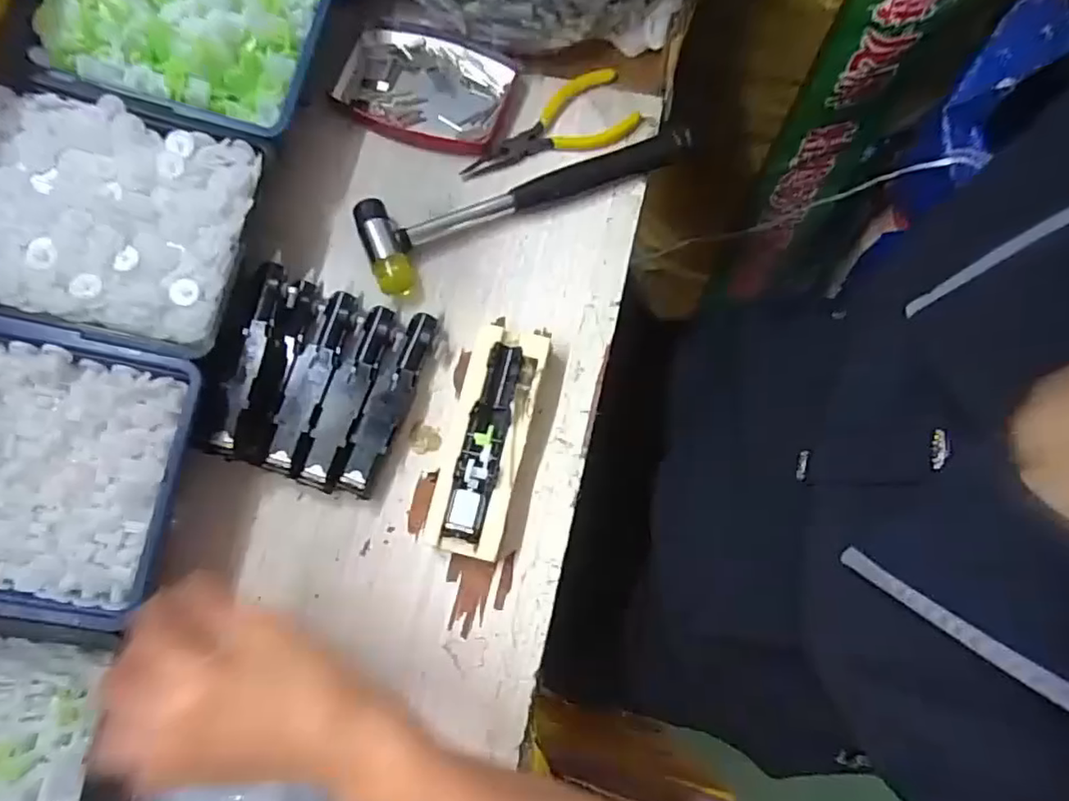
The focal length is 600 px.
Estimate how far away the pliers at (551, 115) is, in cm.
41.8
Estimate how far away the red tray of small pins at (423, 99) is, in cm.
42.4
